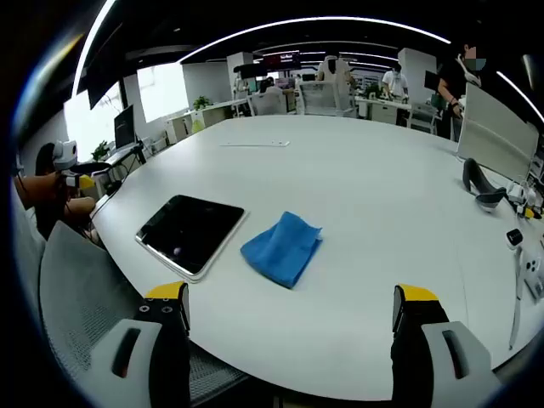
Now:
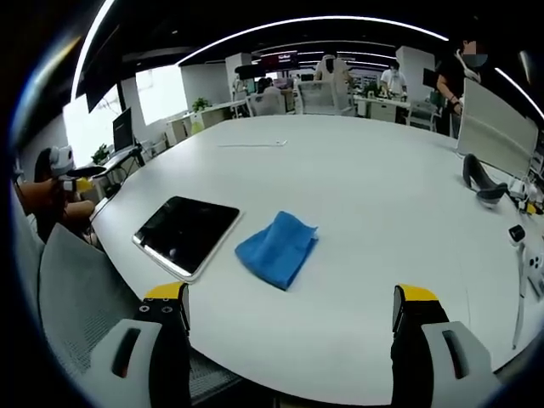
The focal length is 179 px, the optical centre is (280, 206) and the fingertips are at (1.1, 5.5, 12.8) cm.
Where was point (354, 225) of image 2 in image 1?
[356, 227]
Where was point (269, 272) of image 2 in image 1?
[275, 271]
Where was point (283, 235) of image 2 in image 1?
[288, 235]
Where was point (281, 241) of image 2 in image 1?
[287, 241]
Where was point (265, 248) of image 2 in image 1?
[272, 248]
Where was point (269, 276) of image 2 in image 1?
[275, 276]
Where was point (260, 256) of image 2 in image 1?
[267, 255]
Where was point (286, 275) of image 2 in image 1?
[291, 275]
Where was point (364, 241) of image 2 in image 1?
[365, 243]
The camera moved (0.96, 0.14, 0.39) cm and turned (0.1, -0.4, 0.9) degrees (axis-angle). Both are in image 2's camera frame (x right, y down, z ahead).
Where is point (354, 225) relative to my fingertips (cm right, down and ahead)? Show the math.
Same point in image 1: (356, 227)
Lens distortion: small
Corrected for the turn = (356, 227) rotated by (-0.1, 0.4, -0.9) degrees = (358, 226)
Shift in x = 358 − 354 = 4 px, too small to triangulate
Depth ≈ 26.6 cm
Right of the camera ≈ 11.6 cm
Down from the camera ≈ 3.1 cm
Offset = (right, down, depth) − fingertips = (11.6, 3.1, 26.6) − (1.1, 5.5, 12.8) = (10.5, -2.4, 13.8) cm
Between the fingers? no
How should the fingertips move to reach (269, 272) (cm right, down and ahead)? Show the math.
Same point in image 1: (275, 271)
Lens distortion: small
Corrected for the turn = (275, 271) rotated by (-0.1, 0.4, -0.9) degrees = (277, 271)
Shift in x = 277 − 269 = 8 px, too small to triangulate
Depth ≈ 20.8 cm
Right of the camera ≈ -1.4 cm
Down from the camera ≈ 8.1 cm
Offset = (right, down, depth) − fingertips = (-1.4, 8.1, 20.8) − (1.1, 5.5, 12.8) = (-2.5, 2.6, 8.0) cm
Between the fingers? no
